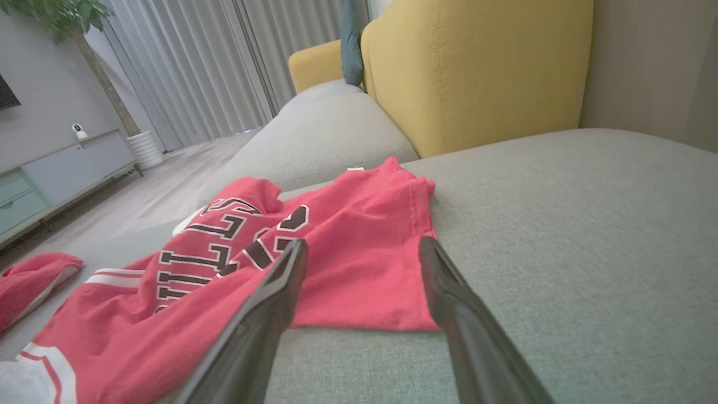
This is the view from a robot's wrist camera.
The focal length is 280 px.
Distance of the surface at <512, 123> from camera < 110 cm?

Yes.

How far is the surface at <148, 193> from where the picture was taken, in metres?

2.141 m.

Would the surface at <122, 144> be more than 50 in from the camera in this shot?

Yes.

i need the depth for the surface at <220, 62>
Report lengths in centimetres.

321.2 cm.

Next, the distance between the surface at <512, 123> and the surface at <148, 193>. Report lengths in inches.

About 99.9 in, straight-line.

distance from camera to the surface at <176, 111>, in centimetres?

344.5 cm or so.

